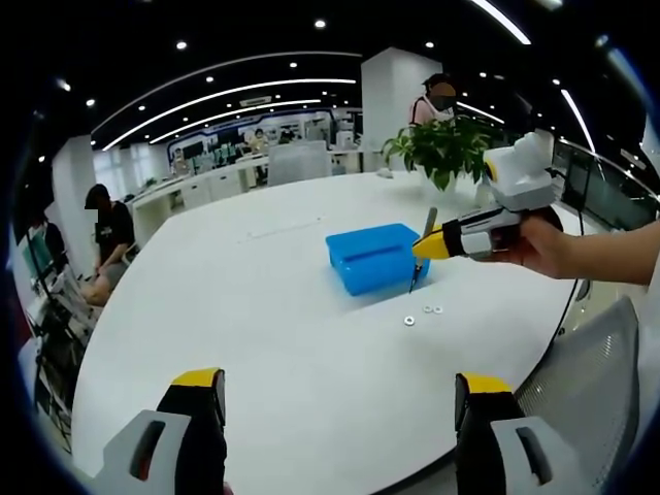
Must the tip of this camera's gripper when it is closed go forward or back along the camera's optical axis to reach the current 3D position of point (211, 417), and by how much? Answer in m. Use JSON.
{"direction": "back", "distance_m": 0.060}

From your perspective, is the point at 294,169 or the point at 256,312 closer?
the point at 256,312

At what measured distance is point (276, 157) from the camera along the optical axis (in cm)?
137.4

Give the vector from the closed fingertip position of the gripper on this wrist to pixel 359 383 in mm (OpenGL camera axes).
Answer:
(18, -77, -109)

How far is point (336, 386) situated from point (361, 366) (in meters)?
0.04

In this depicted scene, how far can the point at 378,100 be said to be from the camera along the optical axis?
7.653 feet

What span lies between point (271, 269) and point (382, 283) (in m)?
0.22

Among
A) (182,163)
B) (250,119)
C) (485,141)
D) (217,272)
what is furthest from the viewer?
(250,119)

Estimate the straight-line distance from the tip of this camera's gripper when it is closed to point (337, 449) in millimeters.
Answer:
132

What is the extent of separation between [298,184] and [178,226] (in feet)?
1.95

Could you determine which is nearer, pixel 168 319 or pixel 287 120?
pixel 168 319

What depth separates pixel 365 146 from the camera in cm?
275.1

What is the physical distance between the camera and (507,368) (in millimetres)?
202

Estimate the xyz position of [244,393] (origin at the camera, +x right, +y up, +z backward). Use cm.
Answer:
(-11.5, -15.5, -21.1)

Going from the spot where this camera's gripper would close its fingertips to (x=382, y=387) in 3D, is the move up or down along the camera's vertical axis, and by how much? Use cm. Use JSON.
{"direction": "down", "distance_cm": 8.0}

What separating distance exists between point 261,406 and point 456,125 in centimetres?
86.1

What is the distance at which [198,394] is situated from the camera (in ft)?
0.20

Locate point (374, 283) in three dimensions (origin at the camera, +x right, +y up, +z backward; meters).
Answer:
(0.054, -0.029, -0.342)

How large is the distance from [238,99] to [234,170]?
3167 mm

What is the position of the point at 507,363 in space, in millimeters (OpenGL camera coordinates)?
(226, -134, -208)

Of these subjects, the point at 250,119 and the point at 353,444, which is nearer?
the point at 353,444

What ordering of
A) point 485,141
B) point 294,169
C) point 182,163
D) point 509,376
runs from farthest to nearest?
point 182,163, point 294,169, point 485,141, point 509,376

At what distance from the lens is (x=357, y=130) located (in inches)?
178.92

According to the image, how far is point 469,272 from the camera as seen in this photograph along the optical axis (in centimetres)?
37.6

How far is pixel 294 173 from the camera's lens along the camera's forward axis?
1422mm

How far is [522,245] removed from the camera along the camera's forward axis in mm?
183

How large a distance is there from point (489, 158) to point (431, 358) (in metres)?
0.24
